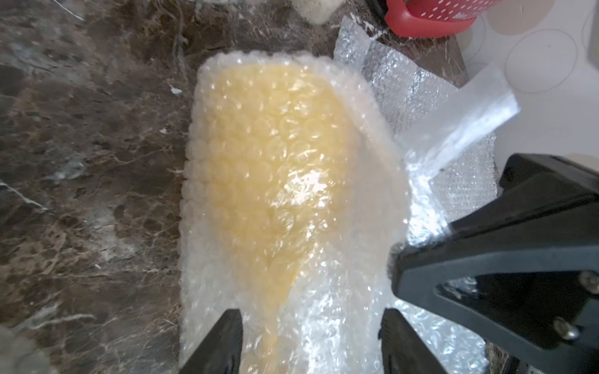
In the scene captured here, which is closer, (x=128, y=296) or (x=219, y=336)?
(x=219, y=336)

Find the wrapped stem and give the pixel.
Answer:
(277,307)

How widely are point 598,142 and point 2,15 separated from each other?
0.750 meters

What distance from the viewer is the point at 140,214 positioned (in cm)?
17.4

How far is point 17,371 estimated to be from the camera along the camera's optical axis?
13.8cm

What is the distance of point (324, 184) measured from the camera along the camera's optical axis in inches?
5.20

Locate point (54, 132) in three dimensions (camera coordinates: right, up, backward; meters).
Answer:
(-0.142, 0.030, -0.156)

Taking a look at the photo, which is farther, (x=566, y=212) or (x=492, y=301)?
(x=492, y=301)

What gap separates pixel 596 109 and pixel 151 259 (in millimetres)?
677

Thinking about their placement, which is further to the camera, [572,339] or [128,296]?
[128,296]

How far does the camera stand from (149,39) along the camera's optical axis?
0.624 feet

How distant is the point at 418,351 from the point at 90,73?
0.222 meters

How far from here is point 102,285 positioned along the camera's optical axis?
0.524 feet

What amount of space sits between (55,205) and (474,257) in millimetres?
209

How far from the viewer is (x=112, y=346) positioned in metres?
0.159

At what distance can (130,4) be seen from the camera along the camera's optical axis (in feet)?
0.610

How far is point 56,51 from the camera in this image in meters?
0.161

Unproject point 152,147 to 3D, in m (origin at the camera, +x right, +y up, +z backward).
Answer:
(-0.100, 0.026, -0.183)
